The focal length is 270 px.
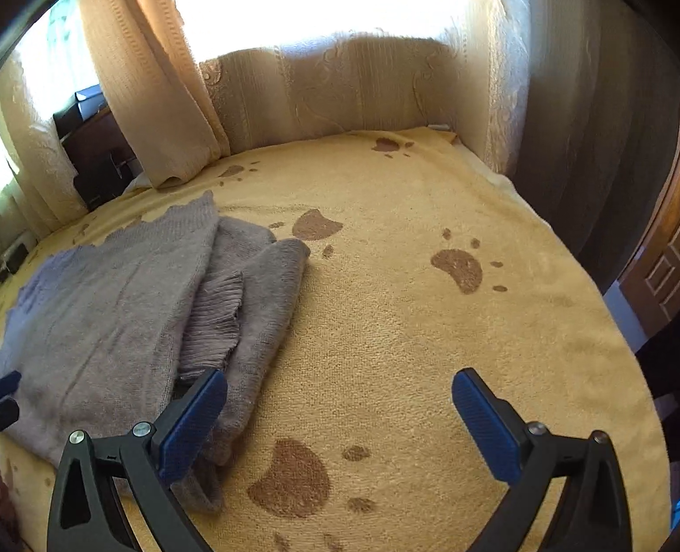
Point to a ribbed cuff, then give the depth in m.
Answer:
(214, 318), 0.145 m

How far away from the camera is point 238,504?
0.286ft

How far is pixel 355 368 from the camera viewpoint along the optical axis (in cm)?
13.7

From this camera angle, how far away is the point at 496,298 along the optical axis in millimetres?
158

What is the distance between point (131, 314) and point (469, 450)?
226 millimetres

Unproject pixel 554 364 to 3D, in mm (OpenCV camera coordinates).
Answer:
(131, 51, 120)

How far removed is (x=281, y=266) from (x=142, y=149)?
1.008 feet

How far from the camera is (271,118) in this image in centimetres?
33.3

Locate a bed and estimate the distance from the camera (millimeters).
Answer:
(389, 345), 145 millimeters

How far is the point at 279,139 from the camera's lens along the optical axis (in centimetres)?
36.2

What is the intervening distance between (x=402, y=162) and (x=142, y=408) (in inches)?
13.28

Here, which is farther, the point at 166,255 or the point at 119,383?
the point at 166,255

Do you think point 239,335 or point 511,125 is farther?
point 511,125

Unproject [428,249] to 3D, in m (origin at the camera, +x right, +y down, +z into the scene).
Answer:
(0.066, -0.020, 0.195)

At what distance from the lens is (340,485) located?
0.312ft

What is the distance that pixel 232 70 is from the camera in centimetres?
26.7

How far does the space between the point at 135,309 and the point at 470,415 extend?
21.2cm

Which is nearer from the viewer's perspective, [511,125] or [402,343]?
[402,343]

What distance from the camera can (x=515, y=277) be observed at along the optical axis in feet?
0.55
